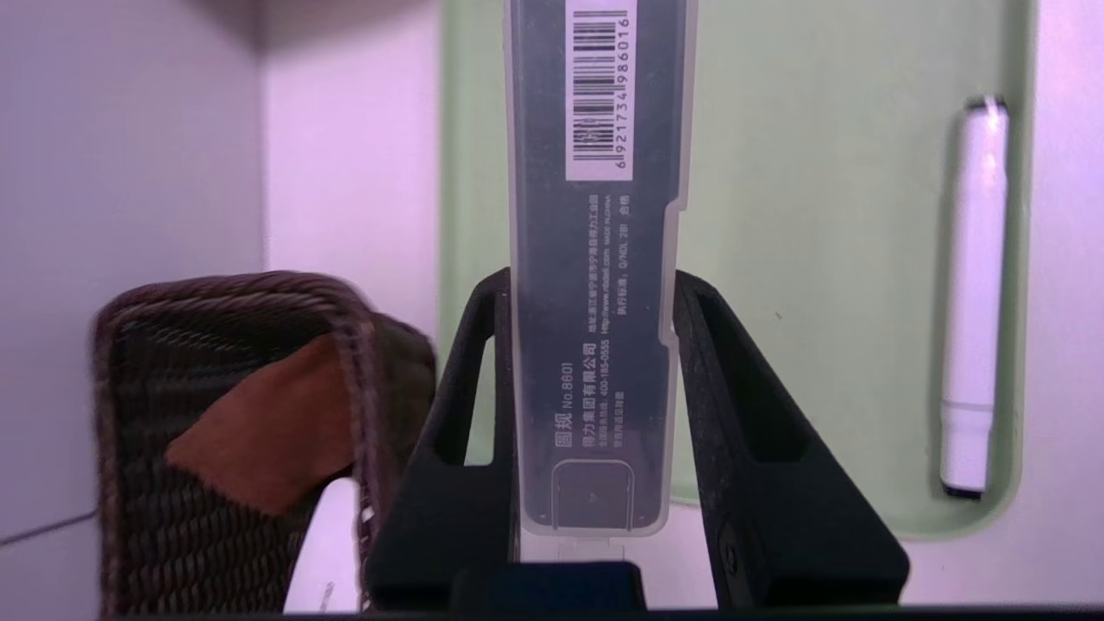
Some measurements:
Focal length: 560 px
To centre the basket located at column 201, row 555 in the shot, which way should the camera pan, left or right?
left
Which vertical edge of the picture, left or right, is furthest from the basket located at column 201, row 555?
right
